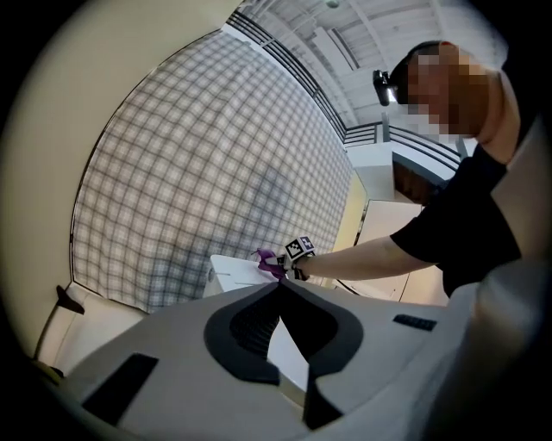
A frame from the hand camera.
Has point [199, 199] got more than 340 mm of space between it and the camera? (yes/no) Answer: Yes.
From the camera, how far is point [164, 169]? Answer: 423 mm.
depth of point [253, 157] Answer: 655 mm.
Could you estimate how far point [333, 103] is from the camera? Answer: 3377 mm.
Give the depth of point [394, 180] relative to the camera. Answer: 2346 mm.
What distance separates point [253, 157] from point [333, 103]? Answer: 4981 mm.
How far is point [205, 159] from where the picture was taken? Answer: 516 mm.
